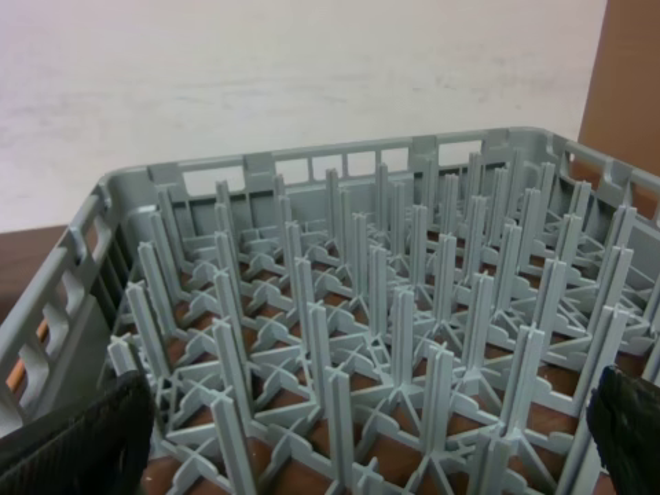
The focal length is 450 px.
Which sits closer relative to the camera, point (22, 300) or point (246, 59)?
point (22, 300)

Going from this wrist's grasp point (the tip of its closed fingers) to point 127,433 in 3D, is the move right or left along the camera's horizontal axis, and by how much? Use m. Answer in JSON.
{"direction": "left", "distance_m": 0.046}

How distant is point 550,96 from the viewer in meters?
0.644

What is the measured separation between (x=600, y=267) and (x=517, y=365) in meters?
0.233

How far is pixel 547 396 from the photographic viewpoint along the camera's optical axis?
28.3 cm

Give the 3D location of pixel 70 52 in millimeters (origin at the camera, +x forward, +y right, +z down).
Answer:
(508, -282, -214)

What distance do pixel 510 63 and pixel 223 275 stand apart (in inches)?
20.87

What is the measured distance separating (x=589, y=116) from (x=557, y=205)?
273 mm

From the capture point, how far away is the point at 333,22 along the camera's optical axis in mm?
543

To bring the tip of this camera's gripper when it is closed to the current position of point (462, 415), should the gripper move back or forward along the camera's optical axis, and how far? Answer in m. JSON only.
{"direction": "forward", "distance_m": 0.186}

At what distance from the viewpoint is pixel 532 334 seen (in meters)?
0.224

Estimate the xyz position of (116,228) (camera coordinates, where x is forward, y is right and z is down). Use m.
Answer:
(0.433, -0.199, -0.017)

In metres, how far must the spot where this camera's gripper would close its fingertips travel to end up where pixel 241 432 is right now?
0.140

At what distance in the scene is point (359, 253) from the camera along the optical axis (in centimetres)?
39.9

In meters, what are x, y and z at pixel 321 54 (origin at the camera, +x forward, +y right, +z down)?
(0.556, -0.010, -0.241)

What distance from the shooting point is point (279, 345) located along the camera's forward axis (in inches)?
13.68

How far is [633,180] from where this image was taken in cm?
39.4

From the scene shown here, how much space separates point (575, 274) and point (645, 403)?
1.199ft

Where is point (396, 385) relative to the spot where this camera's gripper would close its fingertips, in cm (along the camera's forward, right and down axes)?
(20.3, 3.8, 5.9)

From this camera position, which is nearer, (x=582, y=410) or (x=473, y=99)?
(x=582, y=410)

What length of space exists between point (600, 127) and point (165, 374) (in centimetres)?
67.5

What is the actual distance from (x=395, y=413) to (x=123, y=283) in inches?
10.80

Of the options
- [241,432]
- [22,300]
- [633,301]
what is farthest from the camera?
[633,301]

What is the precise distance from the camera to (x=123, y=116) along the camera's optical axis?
0.546 meters

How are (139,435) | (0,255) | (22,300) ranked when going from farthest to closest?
(0,255), (22,300), (139,435)

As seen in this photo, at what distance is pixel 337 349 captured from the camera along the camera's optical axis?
0.332 meters

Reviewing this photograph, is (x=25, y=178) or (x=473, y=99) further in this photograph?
(x=473, y=99)
